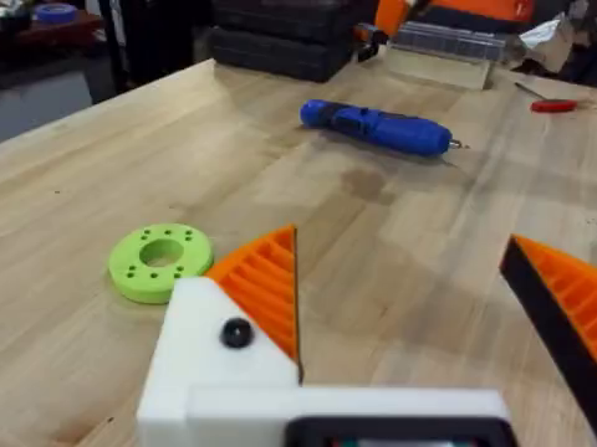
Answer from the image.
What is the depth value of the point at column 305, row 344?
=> Close to 35.1 centimeters.
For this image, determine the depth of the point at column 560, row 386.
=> The camera is 32.9 centimeters from the point at column 560, row 386.
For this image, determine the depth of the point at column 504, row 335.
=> Depth: 36.5 centimeters.
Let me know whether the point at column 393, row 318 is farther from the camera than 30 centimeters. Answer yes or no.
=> yes
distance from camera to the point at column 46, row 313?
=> 36.4 centimeters or so.
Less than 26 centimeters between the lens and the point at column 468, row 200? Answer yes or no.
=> no
